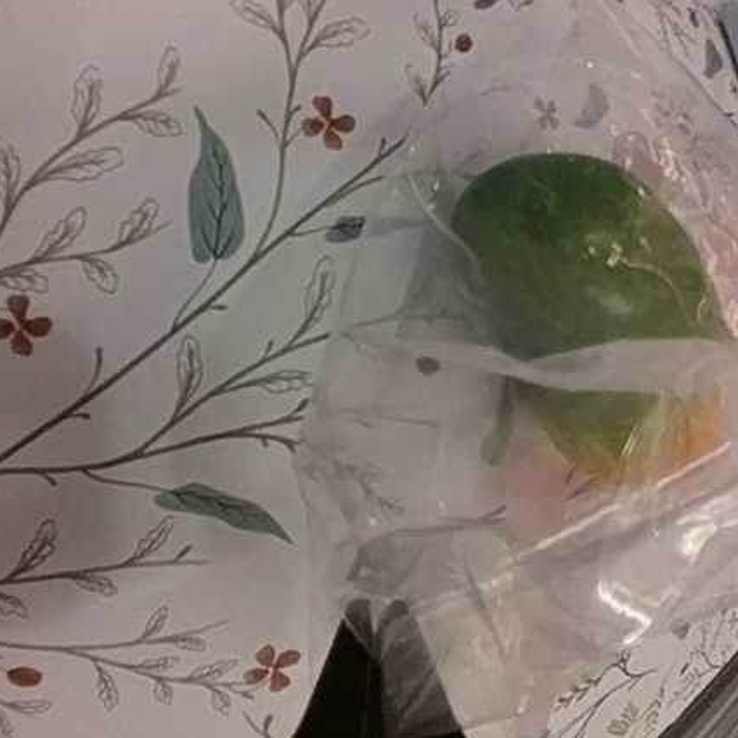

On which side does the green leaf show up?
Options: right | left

left

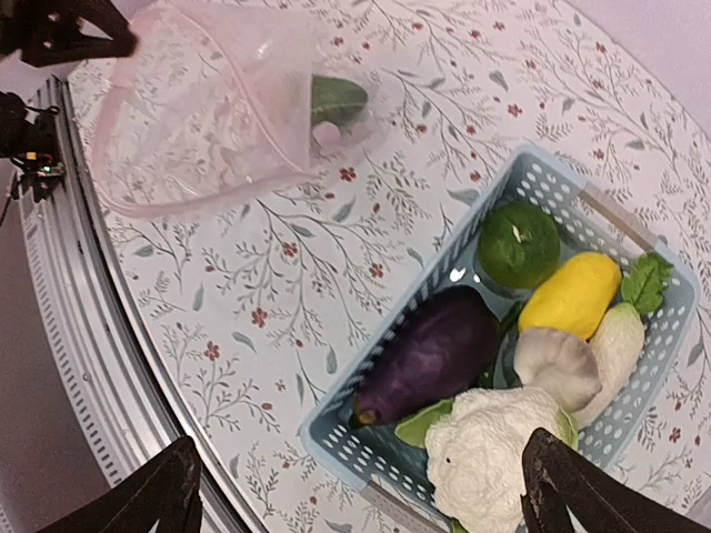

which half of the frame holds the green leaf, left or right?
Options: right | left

right

